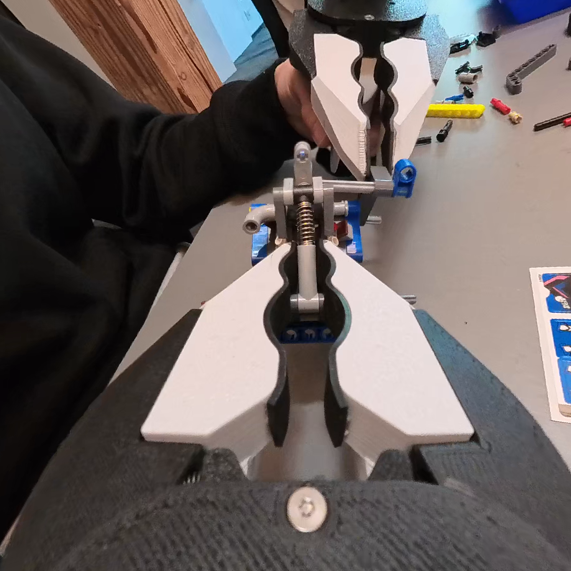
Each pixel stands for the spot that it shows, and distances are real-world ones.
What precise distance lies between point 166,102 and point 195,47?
0.164 m

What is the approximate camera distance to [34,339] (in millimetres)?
284

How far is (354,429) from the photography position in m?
0.071

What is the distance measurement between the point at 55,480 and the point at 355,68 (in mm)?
206

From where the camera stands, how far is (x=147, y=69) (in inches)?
29.58

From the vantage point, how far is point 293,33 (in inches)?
7.30

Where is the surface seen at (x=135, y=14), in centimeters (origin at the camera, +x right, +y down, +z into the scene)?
(-29.8, -54.9, 68.3)

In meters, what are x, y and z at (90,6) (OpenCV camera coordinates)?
(-0.384, -0.559, 0.680)

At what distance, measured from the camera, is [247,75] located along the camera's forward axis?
11.065 feet

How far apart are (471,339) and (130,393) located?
0.506ft

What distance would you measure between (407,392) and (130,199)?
40.2cm

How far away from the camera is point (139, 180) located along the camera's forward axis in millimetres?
389

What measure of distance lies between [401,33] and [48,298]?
32.9cm

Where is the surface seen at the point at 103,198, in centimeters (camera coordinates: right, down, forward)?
(-20.5, -10.1, 39.6)

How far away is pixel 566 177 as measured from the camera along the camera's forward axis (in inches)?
7.66

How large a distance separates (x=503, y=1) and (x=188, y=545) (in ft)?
1.594

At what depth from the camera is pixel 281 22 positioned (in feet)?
3.392

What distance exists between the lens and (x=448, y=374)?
7.4 cm
